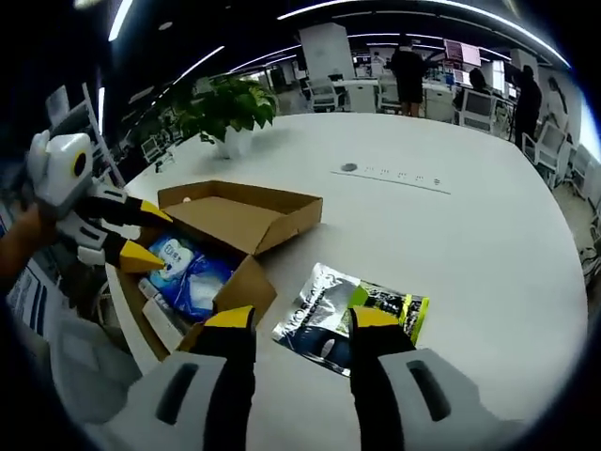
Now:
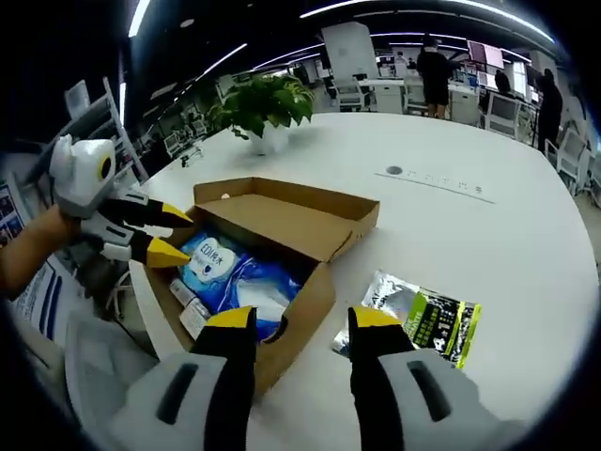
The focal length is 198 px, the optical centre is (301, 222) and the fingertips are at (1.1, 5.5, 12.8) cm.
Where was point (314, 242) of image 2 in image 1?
[249, 238]
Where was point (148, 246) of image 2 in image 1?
[121, 249]
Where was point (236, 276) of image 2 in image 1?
[190, 272]
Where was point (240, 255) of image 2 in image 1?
[195, 252]
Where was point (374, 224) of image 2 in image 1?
[318, 219]
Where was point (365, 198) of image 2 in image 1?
[308, 195]
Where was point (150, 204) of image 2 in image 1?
[129, 202]
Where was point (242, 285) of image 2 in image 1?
[194, 279]
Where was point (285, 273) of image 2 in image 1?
[227, 267]
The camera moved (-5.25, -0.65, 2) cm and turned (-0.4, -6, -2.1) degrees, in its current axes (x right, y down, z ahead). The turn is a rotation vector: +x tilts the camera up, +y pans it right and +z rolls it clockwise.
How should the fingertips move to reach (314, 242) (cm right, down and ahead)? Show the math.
Same point in image 1: (249, 238)
Lens distortion: small
Corrected for the turn = (249, 238) rotated by (0.4, 6, 2.1) degrees = (270, 235)
Shift in x = 270 - 314 = -44 px
Pixels from centre = 270 - 301 = -31 px
Depth = (focal length · move right - pixels from centre · move ahead) / shift = (198 · (-5.25) - (-31) · 2) / (-44) = (-1039.5 - (-62)) / (-44) = -977.5 / (-44) = 22.2 cm
Right of the camera = (x - centre x) · depth / focal length = (314 - 301) · 22.2 / 198 = 1.5 cm
Down from the camera = (y - centre y) · depth / focal length = (242 - 222) · 22.2 / 198 = 2.2 cm
Offset = (right, down, depth) - fingertips = (1.5, 2.2, 22.2) - (1.1, 5.5, 12.8) = (0.4, -3.3, 9.4) cm
Between the fingers? no
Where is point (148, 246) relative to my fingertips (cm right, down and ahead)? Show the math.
Same point in image 1: (121, 249)
Lens distortion: too large to triangulate
Estimated depth ≈ 15.2 cm
Right of the camera ≈ -15.0 cm
Down from the camera ≈ 2.4 cm
Offset = (right, down, depth) - fingertips = (-15.0, 2.4, 15.2) - (1.1, 5.5, 12.8) = (-16.1, -3.1, 2.4) cm
Between the fingers? no
